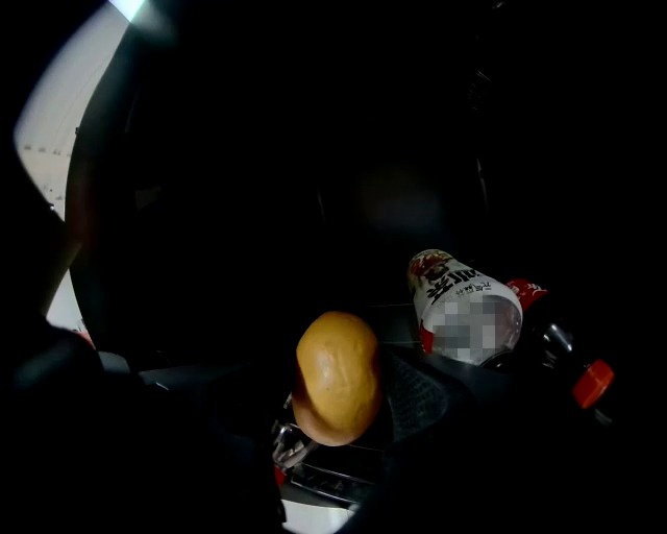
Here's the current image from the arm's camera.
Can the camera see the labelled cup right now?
yes
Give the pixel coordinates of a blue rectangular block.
There isn't a blue rectangular block in this view.
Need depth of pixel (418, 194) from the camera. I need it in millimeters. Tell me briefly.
About 234 millimeters from the camera.
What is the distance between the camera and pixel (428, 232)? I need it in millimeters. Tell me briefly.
Depth: 245 millimeters.
